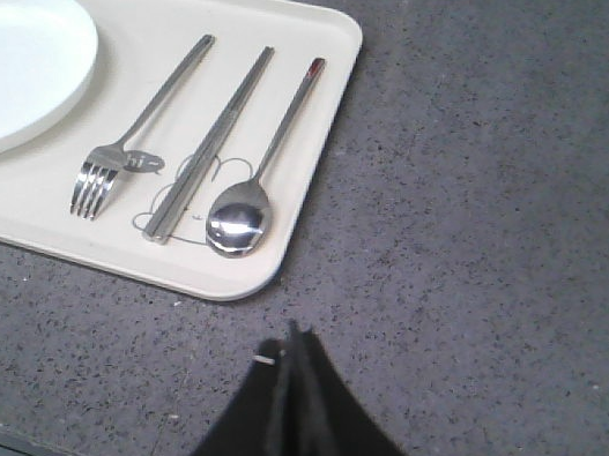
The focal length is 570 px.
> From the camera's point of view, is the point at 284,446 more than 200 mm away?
No.
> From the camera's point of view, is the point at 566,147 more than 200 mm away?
Yes.
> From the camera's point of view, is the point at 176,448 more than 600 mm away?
No.
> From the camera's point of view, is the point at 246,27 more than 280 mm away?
Yes.
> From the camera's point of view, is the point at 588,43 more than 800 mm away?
No.
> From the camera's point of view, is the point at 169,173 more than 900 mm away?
No.
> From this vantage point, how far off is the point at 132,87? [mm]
Around 409 mm.
